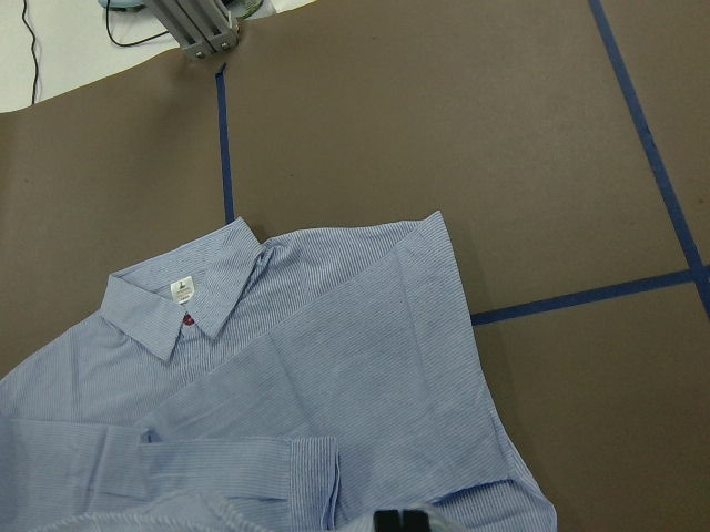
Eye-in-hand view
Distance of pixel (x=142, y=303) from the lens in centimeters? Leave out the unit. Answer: 52.8
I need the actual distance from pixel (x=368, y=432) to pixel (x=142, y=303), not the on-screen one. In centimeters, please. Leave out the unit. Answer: 27.0
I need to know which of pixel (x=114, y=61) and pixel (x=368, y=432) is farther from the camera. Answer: pixel (x=114, y=61)
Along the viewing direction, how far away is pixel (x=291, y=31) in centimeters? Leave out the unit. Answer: 58.9
